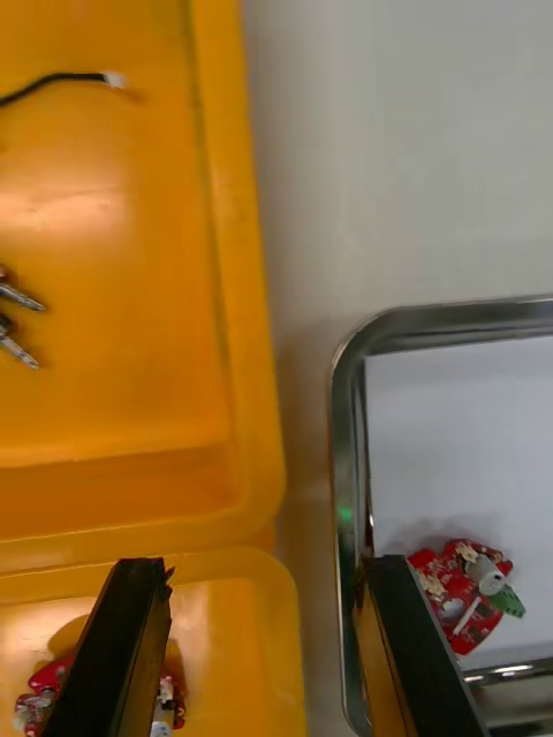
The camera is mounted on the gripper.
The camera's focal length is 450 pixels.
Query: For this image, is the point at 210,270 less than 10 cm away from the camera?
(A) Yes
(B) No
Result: (B)
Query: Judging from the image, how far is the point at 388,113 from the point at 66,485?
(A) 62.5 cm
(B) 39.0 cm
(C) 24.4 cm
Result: (C)
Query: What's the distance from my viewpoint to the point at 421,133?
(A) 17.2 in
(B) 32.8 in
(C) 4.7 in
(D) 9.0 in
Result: (D)
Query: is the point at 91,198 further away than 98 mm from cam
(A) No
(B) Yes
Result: (B)
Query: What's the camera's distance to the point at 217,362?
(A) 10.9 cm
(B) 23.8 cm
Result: (B)
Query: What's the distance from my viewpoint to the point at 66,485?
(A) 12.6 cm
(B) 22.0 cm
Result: (B)
